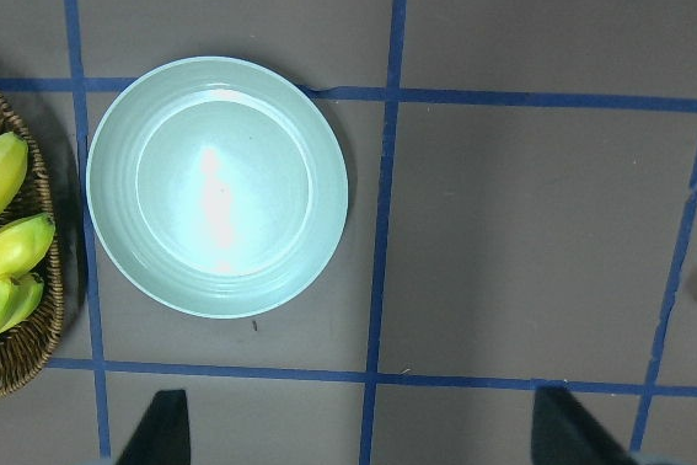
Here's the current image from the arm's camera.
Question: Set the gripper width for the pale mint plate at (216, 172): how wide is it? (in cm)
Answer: Approx. 19.6cm.

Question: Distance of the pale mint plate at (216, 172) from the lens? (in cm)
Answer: Approx. 44.7cm.

